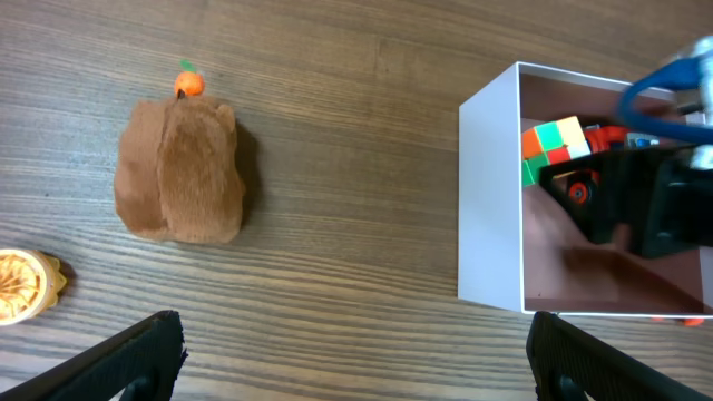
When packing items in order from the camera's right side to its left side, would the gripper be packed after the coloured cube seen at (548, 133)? Yes.
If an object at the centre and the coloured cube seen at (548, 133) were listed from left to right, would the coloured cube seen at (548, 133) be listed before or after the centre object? After.
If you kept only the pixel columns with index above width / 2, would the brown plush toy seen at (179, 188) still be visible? No.
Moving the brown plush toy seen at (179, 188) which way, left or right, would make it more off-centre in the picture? Left.
